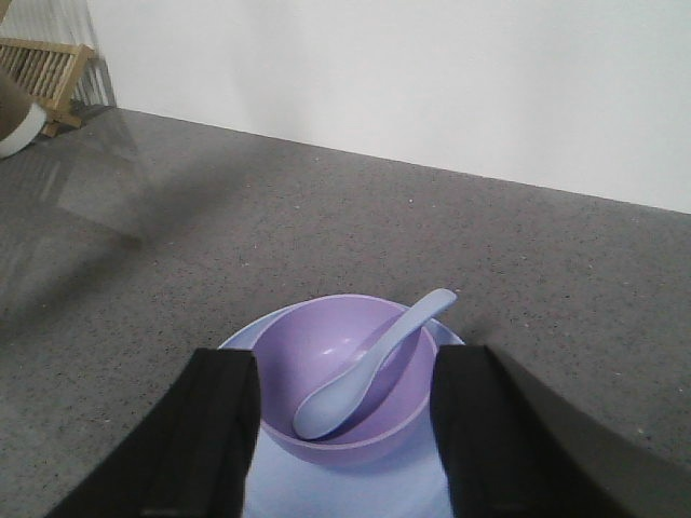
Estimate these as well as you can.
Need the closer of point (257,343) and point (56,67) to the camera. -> It's point (257,343).
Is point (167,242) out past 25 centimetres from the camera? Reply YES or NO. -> YES
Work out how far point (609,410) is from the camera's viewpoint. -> Depth: 38.1 centimetres.
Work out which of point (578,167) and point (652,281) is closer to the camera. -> I'd say point (652,281).
